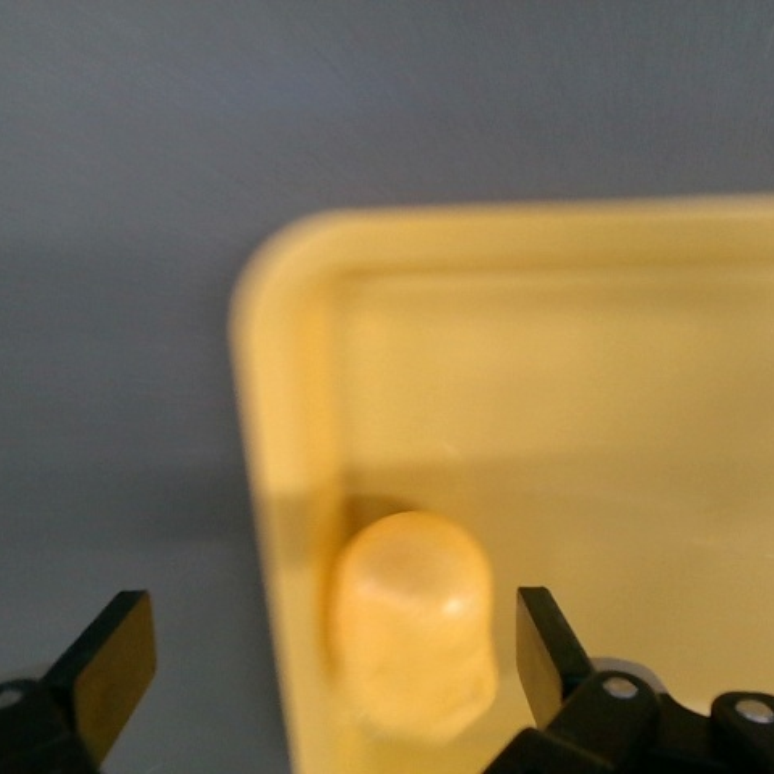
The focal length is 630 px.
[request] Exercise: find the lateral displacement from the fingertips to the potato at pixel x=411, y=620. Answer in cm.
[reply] 2.2 centimetres right
